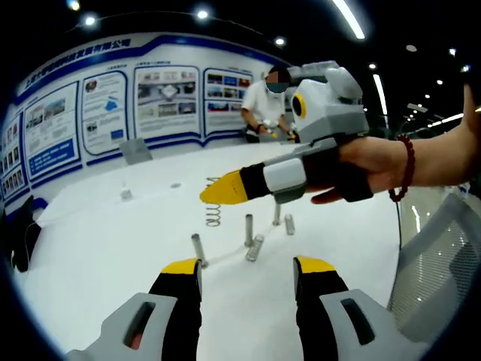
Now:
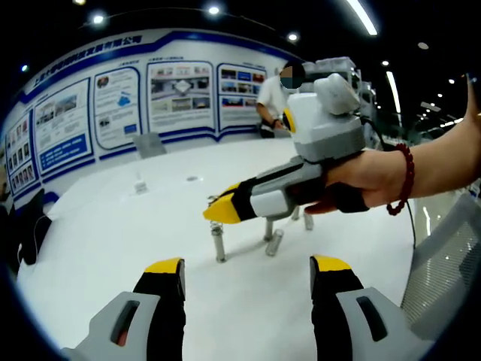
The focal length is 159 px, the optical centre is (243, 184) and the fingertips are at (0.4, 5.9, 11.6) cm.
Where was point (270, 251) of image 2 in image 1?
[251, 256]
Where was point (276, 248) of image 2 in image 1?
[256, 253]
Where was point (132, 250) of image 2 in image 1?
[122, 257]
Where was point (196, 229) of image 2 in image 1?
[180, 235]
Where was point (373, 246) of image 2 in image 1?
[359, 247]
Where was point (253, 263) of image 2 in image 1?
[235, 268]
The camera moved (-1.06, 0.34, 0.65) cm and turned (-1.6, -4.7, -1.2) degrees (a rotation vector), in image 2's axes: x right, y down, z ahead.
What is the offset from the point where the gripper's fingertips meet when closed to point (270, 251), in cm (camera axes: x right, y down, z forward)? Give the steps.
In image 1: (251, 256)
Lens distortion: small
With the camera's turn undone = (251, 256) rotated by (1.6, 4.7, 1.2) degrees = (263, 251)
Shift in x = 263 − 270 = -7 px, too small to triangulate
Depth ≈ 21.7 cm
Right of the camera ≈ 4.0 cm
Down from the camera ≈ 9.9 cm
From the fingertips = (right, down, depth) − fingertips = (4.0, 9.9, 21.7) − (0.4, 5.9, 11.6) = (3.6, 4.0, 10.1) cm
If I closed now, would that point be between the fingertips? no
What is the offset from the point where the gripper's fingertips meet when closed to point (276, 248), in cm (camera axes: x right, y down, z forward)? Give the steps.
In image 1: (256, 253)
Lens distortion: small
With the camera's turn undone = (256, 253) rotated by (1.6, 4.7, 1.2) degrees = (268, 249)
Shift in x = 268 − 276 = -8 px, too small to triangulate
Depth ≈ 22.5 cm
Right of the camera ≈ 4.9 cm
Down from the camera ≈ 9.8 cm
From the fingertips = (right, down, depth) − fingertips = (4.9, 9.8, 22.5) − (0.4, 5.9, 11.6) = (4.5, 3.9, 10.9) cm
If I closed now, would that point be between the fingertips? no
